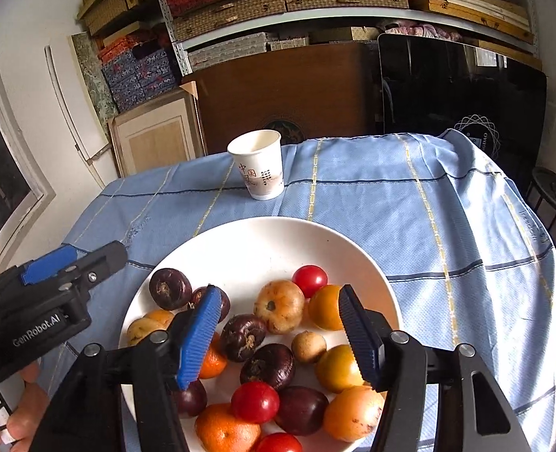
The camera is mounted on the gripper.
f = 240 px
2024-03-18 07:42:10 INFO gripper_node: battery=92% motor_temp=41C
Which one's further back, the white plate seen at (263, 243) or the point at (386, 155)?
point at (386, 155)
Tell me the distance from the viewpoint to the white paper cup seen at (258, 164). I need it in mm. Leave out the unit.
306
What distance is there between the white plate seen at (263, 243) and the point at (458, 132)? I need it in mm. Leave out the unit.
433
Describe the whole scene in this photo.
A white bowl of round red, orange, yellow and dark purple fruit-like items sits on a blue cloth with stitched-looking lines, with a paper cup behind it. Black gripper parts with blue pads reach in from the bottom and left. In the background there is a shelf holding boxes or baskets, a brown wooden panel and a glossy black panel.
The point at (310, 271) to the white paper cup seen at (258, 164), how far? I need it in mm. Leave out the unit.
162
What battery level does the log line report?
92%
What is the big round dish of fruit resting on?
It is resting on a table covered with a blue cloth.
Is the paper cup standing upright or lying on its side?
The paper cup is standing upright.
